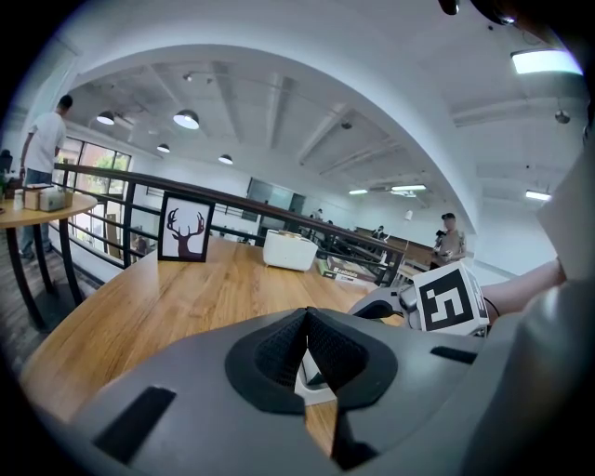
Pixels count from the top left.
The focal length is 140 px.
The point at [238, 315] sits 26 centimetres from the camera.
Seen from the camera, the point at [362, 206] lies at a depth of 609 centimetres.
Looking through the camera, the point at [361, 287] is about 62 centimetres away.
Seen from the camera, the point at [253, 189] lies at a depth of 549 centimetres.
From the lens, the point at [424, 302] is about 12 centimetres away.
